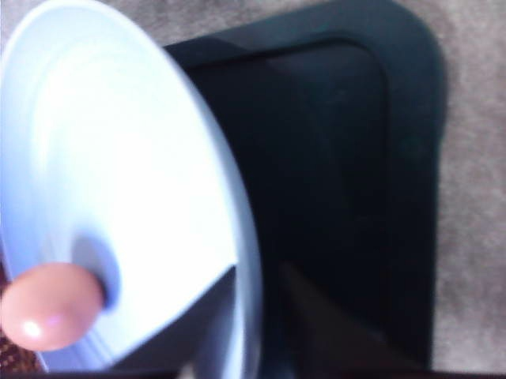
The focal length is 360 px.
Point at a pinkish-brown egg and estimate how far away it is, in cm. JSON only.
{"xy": [51, 304], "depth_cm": 16.4}
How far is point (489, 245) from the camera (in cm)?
9.0
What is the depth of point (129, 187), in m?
0.162
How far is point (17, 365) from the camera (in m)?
0.269
